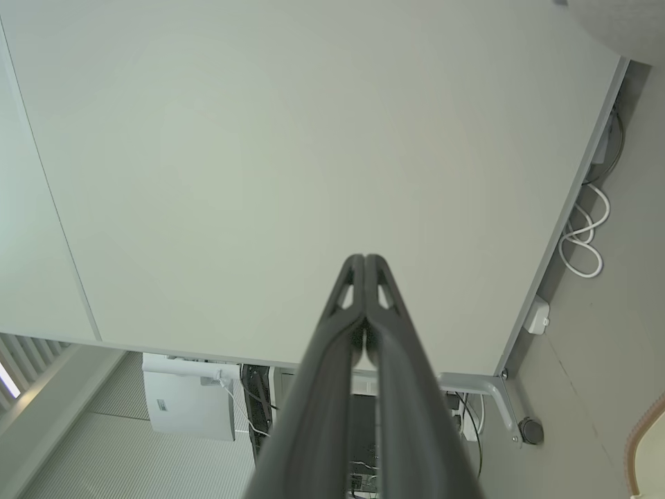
Along the camera's viewing axis, the spot at pixel 413,240 is 30 inches out.
In this photo, of the spot at pixel 575,258 and the spot at pixel 226,375, the more distant one is the spot at pixel 226,375.
The spot at pixel 268,64 sits 25 inches from the camera.
Going straight from the spot at pixel 151,104 to the spot at pixel 226,375 covers 38 inches.
The camera sees the spot at pixel 607,450 at a depth of 23 inches.
